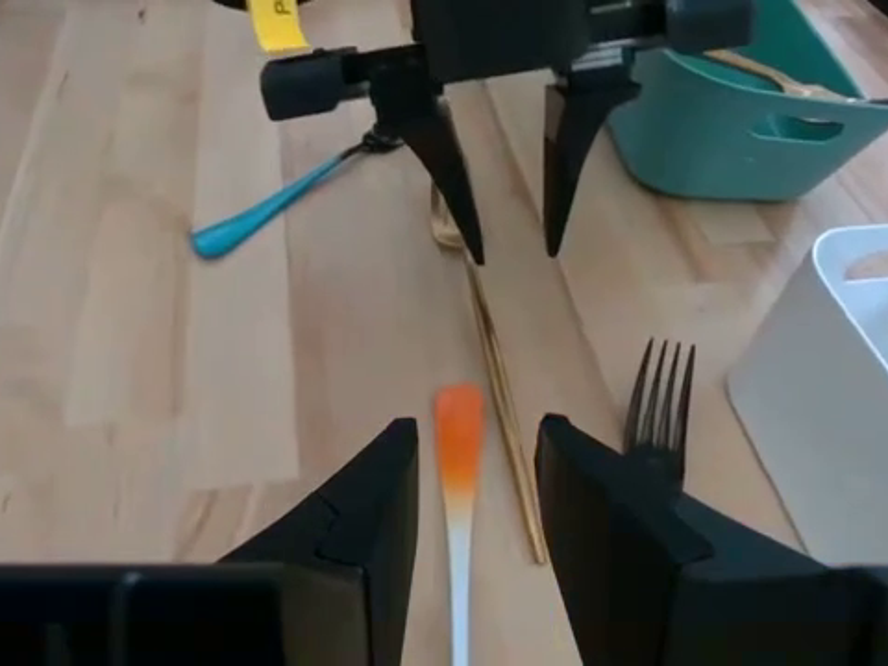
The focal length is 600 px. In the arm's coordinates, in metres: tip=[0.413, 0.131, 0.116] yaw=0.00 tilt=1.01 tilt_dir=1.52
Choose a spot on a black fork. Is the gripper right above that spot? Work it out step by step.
Black fork: at (661, 396)
Spot straight below the gripper: (431, 606)
Gap right in the picture ≈ 0.106 m
Gap up in the picture ≈ 0.091 m
Picture right, in the arm's axes = (cos(yaw), sin(yaw)) = (cos(0.00), sin(0.00)) = (1.000, 0.000)
Picture up, in the arm's axes = (-sin(yaw), cos(yaw)) = (0.000, 1.000)
Move = gap right × picture right + gap up × picture up = 0.106 × (1.000, 0.000) + 0.091 × (0.000, 1.000) = (0.106, 0.091) m
Goal = tip + move = (0.413, 0.131) + (0.106, 0.091) = (0.519, 0.222) m
Length of the move = √(0.106² + 0.091²) = 0.140 m
Lined up (within 0.02 m)? 0.140 ≥ 0.02, so no
